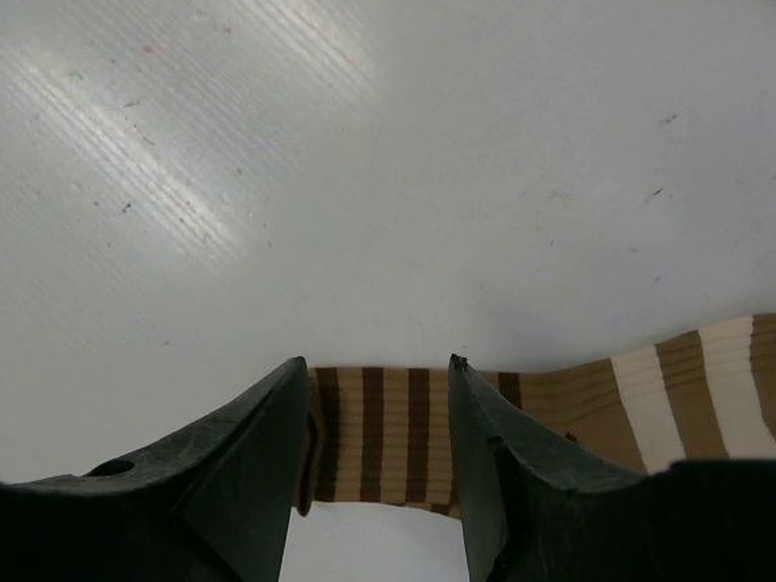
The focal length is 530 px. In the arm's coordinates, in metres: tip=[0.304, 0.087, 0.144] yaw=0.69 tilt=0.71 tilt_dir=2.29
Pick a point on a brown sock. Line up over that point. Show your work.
Brown sock: at (725, 389)
Spot straight below the gripper: (393, 298)
Error right in the image ≈ 0.174 m
Error up in the image ≈ -0.047 m
Image right, in the arm's axes = (cos(yaw), sin(yaw)) = (cos(0.69), sin(0.69)) = (0.771, 0.637)
Image up, in the arm's axes = (-sin(yaw), cos(yaw)) = (-0.637, 0.771)
Move = error right * image right + error up * image up = 0.174 * (0.771, 0.637) + (-0.047) * (-0.637, 0.771) = (0.164, 0.075) m
Goal = tip + move = (0.304, 0.087) + (0.164, 0.075) = (0.468, 0.162) m
Distance to move = sqrt(0.164^2 + 0.075^2) = 0.180 m
Lined up before the move (within 0.02 m)? 0.180 >= 0.02, so no
